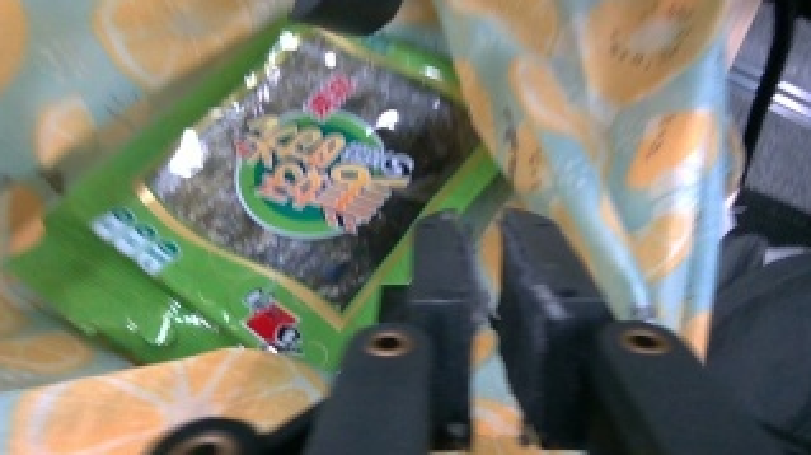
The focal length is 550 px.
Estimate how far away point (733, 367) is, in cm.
25.5
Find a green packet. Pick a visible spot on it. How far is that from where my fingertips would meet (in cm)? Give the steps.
Where the fingertips would meet: pixel (487, 247), depth ≈ 11.2 cm
Green packet: pixel (224, 240), depth ≈ 16.4 cm
Ahead = object depth − fingertip depth = 16.4 − 11.2 = 5.2 cm
Right of the fingertips ≈ -7.3 cm
Down from the fingertips ≈ 0.1 cm
Straight-line distance = √(ahead² + right² + down²) = √(5.2² + (-7.3)² + 0.1²) = 9.0 cm
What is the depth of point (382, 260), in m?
0.167
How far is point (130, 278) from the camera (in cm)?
15.9
